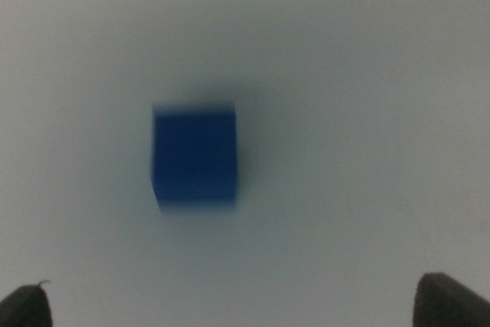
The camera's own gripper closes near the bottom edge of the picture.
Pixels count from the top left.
- the blue cube from gripper fingertips: 22 centimetres
